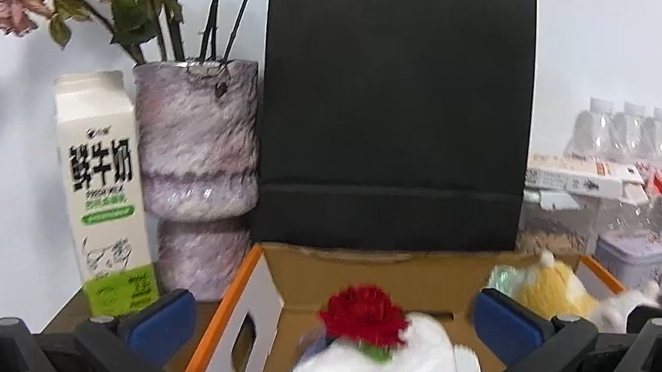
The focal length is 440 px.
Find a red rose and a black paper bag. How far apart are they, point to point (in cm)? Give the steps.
Red rose: at (364, 315), depth ≈ 25.7 cm
Black paper bag: at (396, 111), depth ≈ 38.5 cm
Gap across the image ≈ 15.0 cm
Depth gap = 38.5 − 25.7 = 12.8 cm
Straight-line distance = √(gap across the image² + depth gap²) = √(15.0² + 12.8²) = 19.7 cm
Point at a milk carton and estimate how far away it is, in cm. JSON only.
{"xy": [102, 187], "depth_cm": 34.7}
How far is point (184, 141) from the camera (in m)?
0.367
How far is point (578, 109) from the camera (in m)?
0.498
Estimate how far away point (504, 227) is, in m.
0.405
